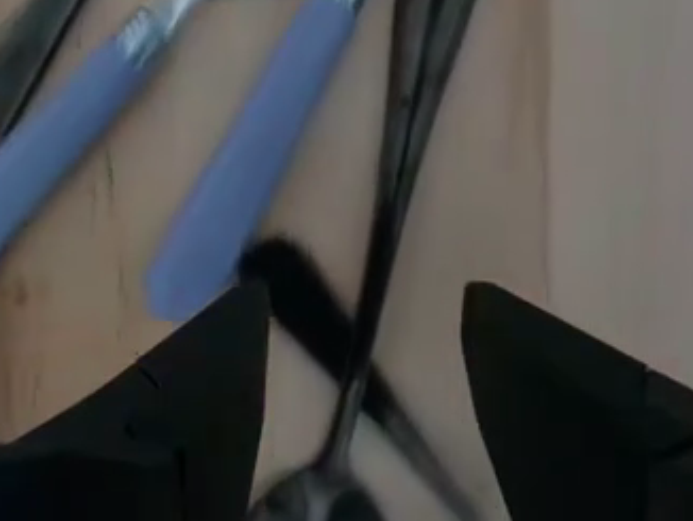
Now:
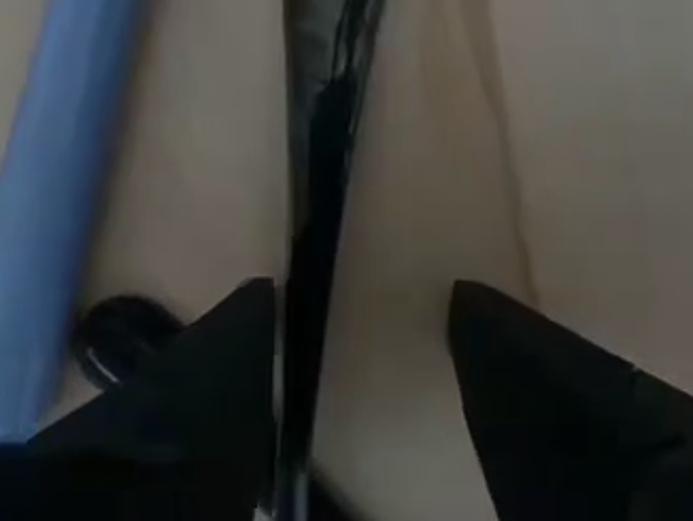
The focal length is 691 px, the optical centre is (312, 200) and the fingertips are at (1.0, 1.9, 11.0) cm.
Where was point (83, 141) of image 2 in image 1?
[287, 131]
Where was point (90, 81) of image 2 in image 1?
[300, 95]
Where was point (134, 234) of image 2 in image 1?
[298, 198]
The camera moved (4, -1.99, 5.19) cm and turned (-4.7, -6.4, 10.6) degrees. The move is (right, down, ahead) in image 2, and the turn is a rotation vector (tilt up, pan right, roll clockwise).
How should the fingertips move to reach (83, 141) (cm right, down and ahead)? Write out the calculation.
Same point in image 1: (287, 131)
Lens distortion: small
With the camera's turn undone = (287, 131) rotated by (4.7, 6.4, -10.6) degrees = (346, 72)
Disparity in x = 346 - 83 = 263 px
Pixels from centre = 346 - 312 = 34 px
Depth = (focal length * move right - pixels from centre * move ahead) / disparity = (691 * 4 - 34 * 5.19) / 263 = (2764 - 176.46) / 263 = 2587.54 / 263 = 9.8 cm
Right of the camera = (x - centre x) * depth / focal length = (83 - 312) * 9.8 / 691 = -3.2 cm
Down from the camera = (y - centre y) * depth / focal length = (141 - 200) * 9.8 / 691 = -0.8 cm
Offset = (right, down, depth) - fingertips = (-3.2, -0.8, 9.8) - (1.0, 1.9, 11.0) = (-4.2, -2.7, -1.2) cm
If I closed now, would that point be between the fingertips? no
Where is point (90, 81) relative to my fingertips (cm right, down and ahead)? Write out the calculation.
Same point in image 1: (300, 95)
Lens distortion: small
With the camera's turn undone = (300, 95) rotated by (4.7, 6.4, -10.6) degrees = (353, 33)
Disparity in x = 353 - 90 = 263 px
Pixels from centre = 353 - 312 = 41 px
Depth = (focal length * move right - pixels from centre * move ahead) / disparity = (691 * 4 - 41 * 5.19) / 263 = (2764 - 212.79) / 263 = 2551.21 / 263 = 9.7 cm
Right of the camera = (x - centre x) * depth / focal length = (90 - 312) * 9.7 / 691 = -3.1 cm
Down from the camera = (y - centre y) * depth / focal length = (81 - 200) * 9.7 / 691 = -1.7 cm
Offset = (right, down, depth) - fingertips = (-3.1, -1.7, 9.7) - (1.0, 1.9, 11.0) = (-4.1, -3.6, -1.3) cm
If I closed now, would that point be between the fingertips? no
